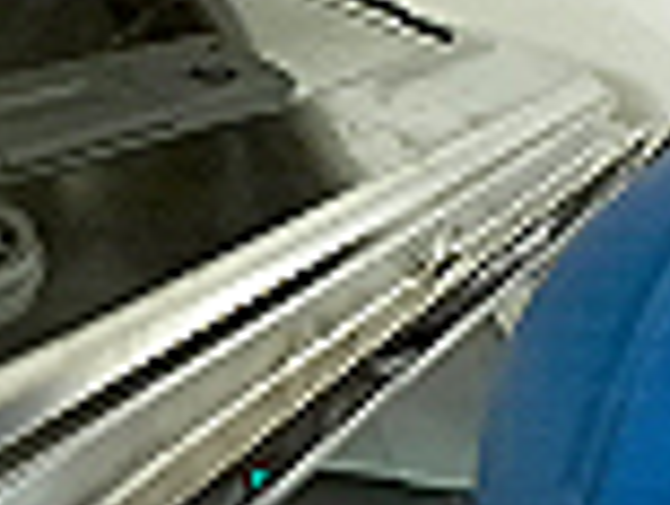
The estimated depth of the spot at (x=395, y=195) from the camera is 0.346 m.
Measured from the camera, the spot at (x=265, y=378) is 0.261 m away.
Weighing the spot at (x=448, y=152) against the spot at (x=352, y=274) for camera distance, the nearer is the spot at (x=352, y=274).
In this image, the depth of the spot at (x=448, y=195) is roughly 0.358 m.
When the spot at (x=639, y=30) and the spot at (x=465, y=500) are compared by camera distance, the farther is the spot at (x=639, y=30).
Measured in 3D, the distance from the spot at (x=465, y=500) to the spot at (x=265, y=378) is 0.147 m.
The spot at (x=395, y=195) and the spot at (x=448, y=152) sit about 0.050 m from each other.
